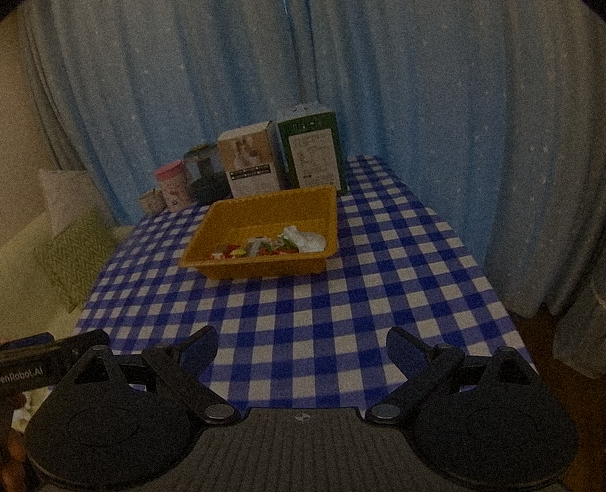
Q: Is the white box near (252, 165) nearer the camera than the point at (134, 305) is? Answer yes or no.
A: No.
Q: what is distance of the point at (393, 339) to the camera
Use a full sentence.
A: By my estimate, the point at (393, 339) is 117 millimetres from the camera.
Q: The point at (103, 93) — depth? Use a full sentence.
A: Measured from the camera, the point at (103, 93) is 899 millimetres away.
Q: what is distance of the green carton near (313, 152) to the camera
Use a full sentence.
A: From the viewpoint of this photo, the green carton near (313, 152) is 591 millimetres away.
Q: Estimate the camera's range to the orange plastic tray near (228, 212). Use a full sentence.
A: From where the picture was taken, the orange plastic tray near (228, 212) is about 608 millimetres away.
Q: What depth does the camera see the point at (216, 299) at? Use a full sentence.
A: Relative to the camera, the point at (216, 299) sits at a depth of 471 millimetres.
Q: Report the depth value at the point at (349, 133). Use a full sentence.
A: The scene depth at the point at (349, 133) is 829 millimetres.
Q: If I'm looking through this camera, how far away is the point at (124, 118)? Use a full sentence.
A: The point at (124, 118) appears at a camera distance of 936 millimetres.
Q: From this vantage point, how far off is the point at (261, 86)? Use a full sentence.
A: The point at (261, 86) lies at roughly 739 millimetres from the camera.
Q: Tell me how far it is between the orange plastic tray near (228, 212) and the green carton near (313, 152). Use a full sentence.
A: Between the orange plastic tray near (228, 212) and the green carton near (313, 152), the distance is 231 millimetres.
